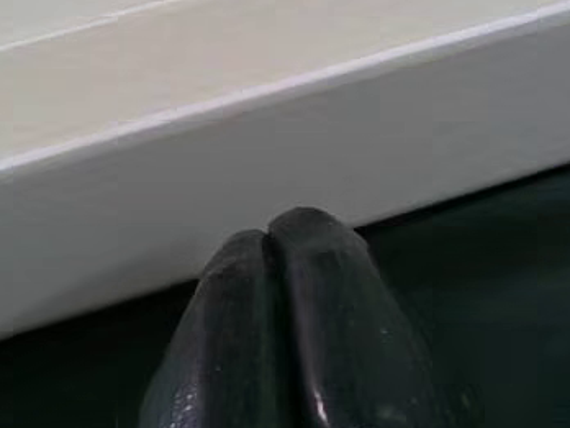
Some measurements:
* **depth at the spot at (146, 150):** 10.2 cm.
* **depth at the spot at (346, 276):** 7.5 cm.
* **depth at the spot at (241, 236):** 9.0 cm.
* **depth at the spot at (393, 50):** 10.5 cm.
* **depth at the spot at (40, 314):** 11.2 cm.
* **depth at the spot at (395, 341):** 6.7 cm.
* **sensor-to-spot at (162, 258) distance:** 11.3 cm.
